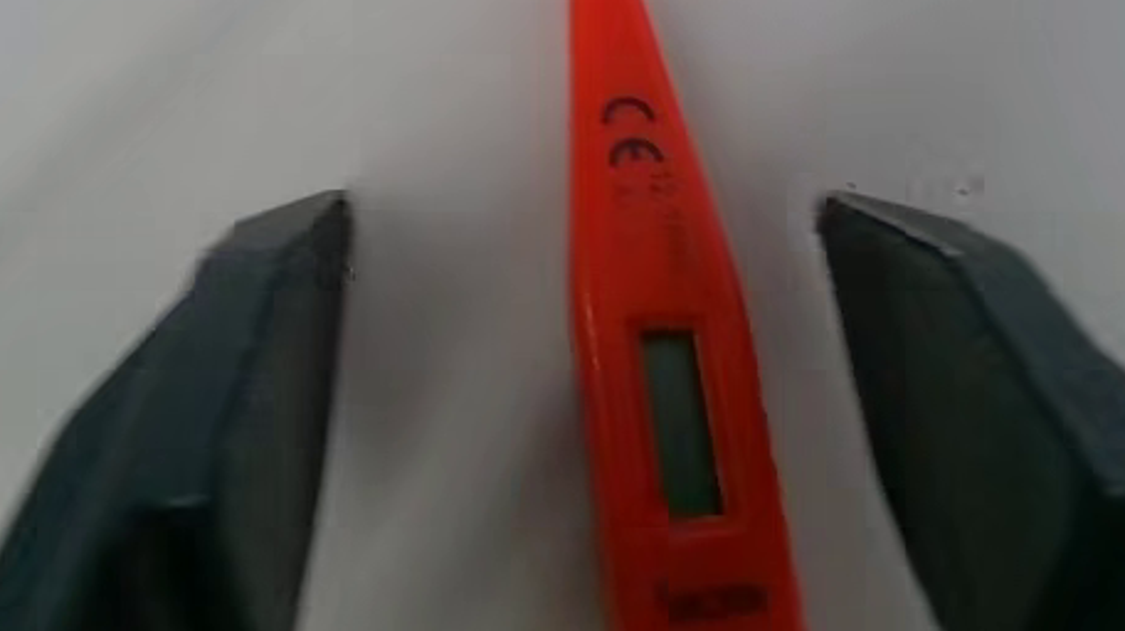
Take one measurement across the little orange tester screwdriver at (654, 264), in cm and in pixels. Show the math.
True span ≈ 1.6 cm
Endpoints: (572, 280), (729, 251)
Span in the image = √((729 - 572)² + (280 - 251)²) = 160 px
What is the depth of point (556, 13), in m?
0.114
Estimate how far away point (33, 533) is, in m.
0.061
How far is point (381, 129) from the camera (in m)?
0.108
